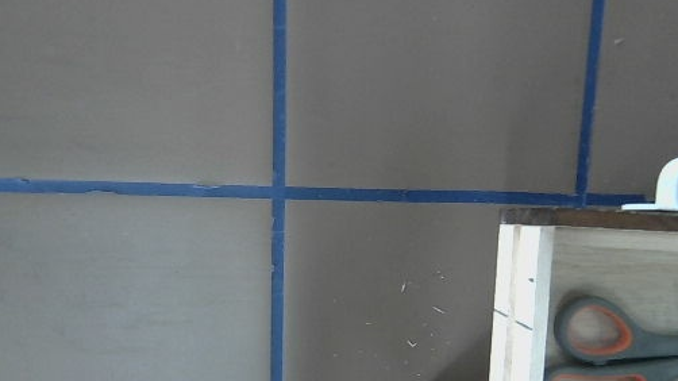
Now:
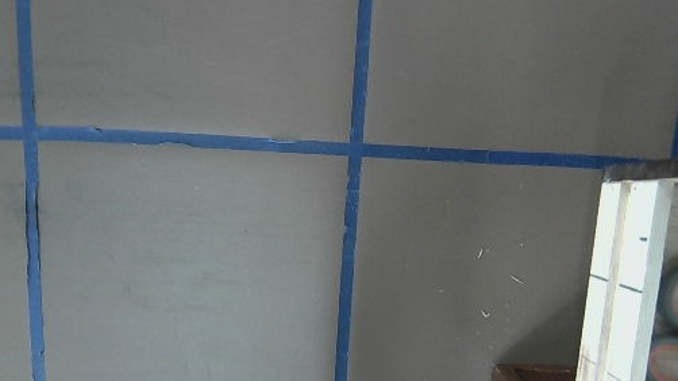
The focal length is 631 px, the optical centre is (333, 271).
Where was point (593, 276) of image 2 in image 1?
[496, 311]
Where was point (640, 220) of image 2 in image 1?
[529, 262]
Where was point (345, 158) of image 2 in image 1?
[268, 201]
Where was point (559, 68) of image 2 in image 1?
[468, 110]
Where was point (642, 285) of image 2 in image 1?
[532, 323]
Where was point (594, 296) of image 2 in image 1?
[498, 330]
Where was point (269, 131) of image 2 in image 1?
[194, 177]
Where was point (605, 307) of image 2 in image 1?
[506, 341]
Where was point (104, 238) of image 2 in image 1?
[36, 285]
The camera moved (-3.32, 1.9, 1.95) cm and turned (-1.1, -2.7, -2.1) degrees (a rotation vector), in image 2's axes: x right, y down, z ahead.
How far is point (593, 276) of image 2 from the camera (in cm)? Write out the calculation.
In image 1: (496, 311)
Lens distortion: small
With the camera's turn undone = (496, 311) rotated by (1.1, 2.7, 2.1) degrees = (527, 306)
Shift in x = 527 - 593 = -66 px
Pixels from centre = 527 - 333 = 194 px
Depth = (focal length · move right - pixels from centre · move ahead) / shift = (631 · (-3.32) - 194 · 1.95) / (-66) = (-2094.92 - 378.3) / (-66) = -2473.22 / (-66) = 37.5 cm
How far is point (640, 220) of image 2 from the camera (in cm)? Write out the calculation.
In image 1: (529, 262)
Lens distortion: small
With the camera's turn undone = (529, 262) rotated by (1.1, 2.7, 2.1) degrees = (563, 257)
Shift in x = 563 - 640 = -77 px
Pixels from centre = 563 - 333 = 230 px
Depth = (focal length · move right - pixels from centre · move ahead) / shift = (631 · (-3.32) - 230 · 1.95) / (-77) = (-2094.92 - 448.5) / (-77) = -2543.42 / (-77) = 33.0 cm
